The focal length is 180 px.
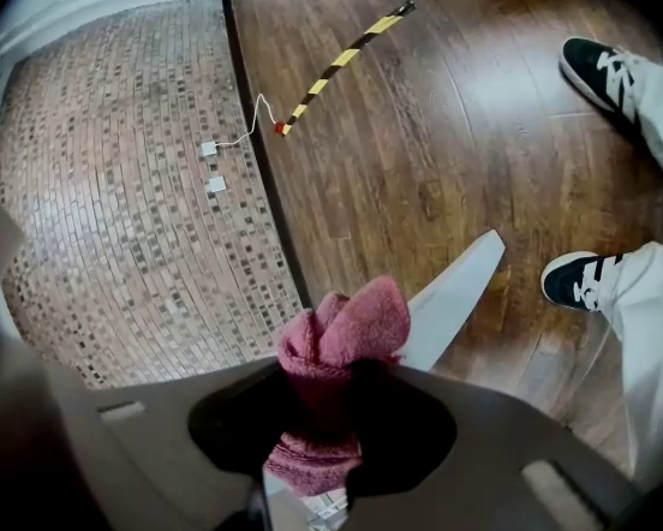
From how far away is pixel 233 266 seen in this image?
3.617ft

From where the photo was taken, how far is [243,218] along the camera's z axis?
1.104 metres

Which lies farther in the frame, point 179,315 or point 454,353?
point 179,315

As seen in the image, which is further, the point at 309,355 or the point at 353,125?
the point at 353,125

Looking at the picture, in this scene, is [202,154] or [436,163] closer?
[436,163]

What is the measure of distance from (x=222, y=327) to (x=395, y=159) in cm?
134.0

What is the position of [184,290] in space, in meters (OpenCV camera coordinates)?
(-0.923, 0.154, 0.938)

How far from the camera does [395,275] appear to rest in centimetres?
63.1

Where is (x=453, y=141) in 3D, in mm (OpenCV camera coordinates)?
(279, -283, 322)

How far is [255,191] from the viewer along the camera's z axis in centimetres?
112.3

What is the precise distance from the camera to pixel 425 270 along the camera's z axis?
0.521 m

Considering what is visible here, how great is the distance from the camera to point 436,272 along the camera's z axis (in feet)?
1.613

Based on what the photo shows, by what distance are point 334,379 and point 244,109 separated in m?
1.602

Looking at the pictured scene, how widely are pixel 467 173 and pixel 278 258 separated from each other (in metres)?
1.176

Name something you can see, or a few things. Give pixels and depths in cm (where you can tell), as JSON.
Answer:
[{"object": "leg", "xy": [455, 294]}, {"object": "brick wall", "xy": [118, 196]}, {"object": "cloth", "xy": [339, 340], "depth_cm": 8.3}]

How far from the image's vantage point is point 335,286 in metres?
1.030

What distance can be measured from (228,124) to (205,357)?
1.633m

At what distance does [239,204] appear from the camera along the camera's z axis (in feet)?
3.543
